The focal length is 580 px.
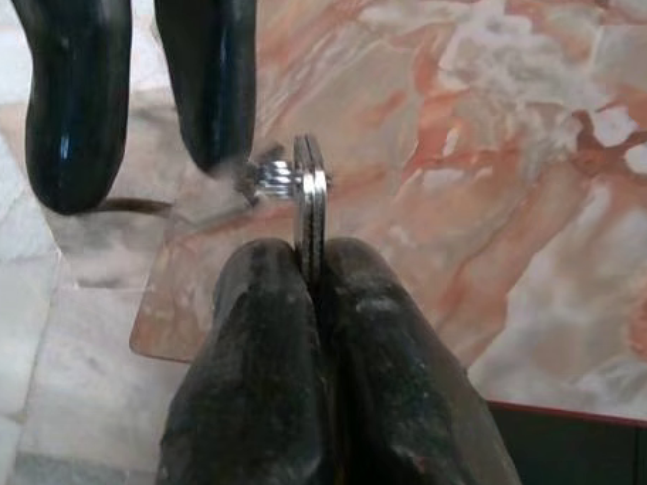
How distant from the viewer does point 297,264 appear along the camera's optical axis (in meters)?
0.086

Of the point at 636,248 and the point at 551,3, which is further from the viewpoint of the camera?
the point at 551,3

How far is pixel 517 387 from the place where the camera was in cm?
33.6

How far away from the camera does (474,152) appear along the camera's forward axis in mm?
424

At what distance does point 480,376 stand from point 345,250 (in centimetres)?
29.3

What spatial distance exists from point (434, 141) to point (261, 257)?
394mm

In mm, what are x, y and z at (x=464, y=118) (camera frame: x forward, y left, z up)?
(443, -108, 95)

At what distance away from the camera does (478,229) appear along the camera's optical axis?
0.395 metres

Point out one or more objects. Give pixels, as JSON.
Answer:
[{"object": "ring", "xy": [308, 196]}]

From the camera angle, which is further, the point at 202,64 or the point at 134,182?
the point at 134,182

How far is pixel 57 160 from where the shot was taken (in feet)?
0.347

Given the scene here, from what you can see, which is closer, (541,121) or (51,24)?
(51,24)

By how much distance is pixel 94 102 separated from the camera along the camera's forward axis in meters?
0.104

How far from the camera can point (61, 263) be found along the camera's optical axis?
2.764ft

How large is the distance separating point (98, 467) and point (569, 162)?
79.0 centimetres

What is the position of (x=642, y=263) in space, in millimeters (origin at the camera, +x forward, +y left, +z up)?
(317, -171, -11)

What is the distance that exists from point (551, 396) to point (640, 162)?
0.144 meters

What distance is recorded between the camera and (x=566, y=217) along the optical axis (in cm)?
35.6
